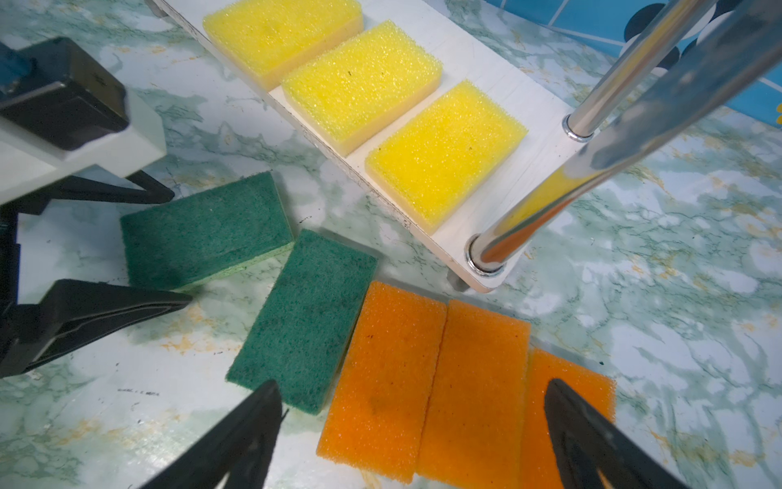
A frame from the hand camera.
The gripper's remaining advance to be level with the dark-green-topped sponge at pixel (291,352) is 81 millimeters.
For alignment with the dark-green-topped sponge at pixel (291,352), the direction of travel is left.
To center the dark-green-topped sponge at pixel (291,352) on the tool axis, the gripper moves 86 millimeters to the left and 72 millimeters down.
